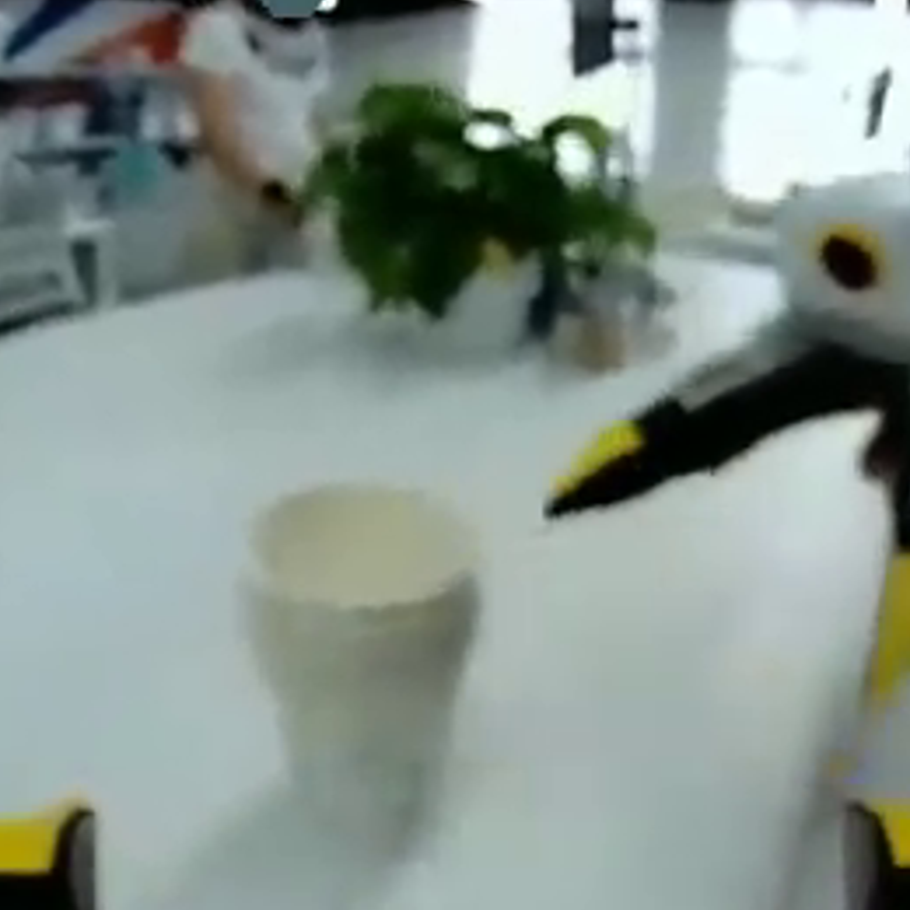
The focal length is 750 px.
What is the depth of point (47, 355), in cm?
82.8
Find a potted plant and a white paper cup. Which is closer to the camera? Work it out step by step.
Potted plant: at (463, 211), depth ≈ 68.9 cm
White paper cup: at (362, 572), depth ≈ 24.0 cm
Comparison: 24.0 < 68.9
Closer to the camera: white paper cup
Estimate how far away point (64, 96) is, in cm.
419.5
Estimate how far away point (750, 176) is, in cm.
501.3
